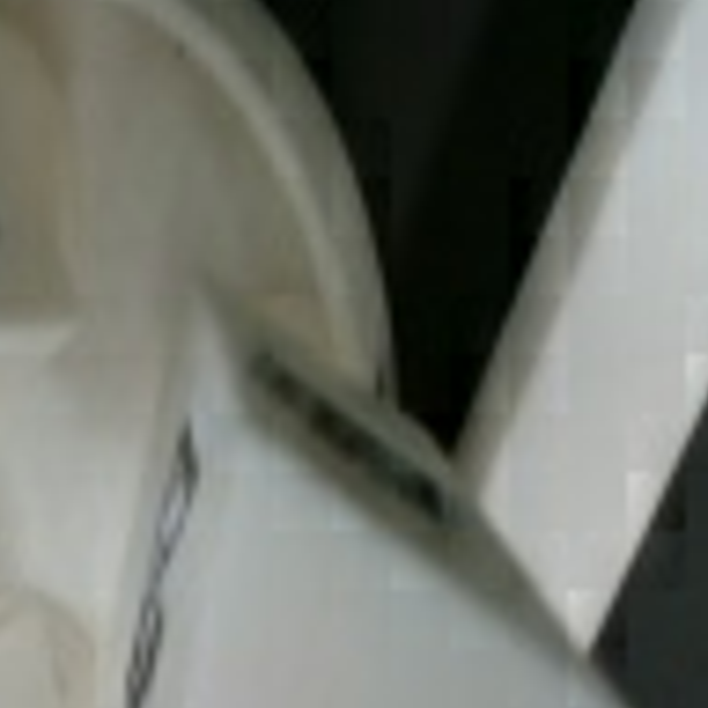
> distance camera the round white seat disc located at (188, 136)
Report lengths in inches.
About 7 in.
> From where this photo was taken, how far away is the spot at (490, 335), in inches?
About 8 in.
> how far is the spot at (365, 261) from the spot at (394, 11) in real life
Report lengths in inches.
About 1 in.
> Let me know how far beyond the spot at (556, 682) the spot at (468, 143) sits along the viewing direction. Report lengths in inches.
About 4 in.
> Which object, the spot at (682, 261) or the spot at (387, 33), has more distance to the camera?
The spot at (387, 33).
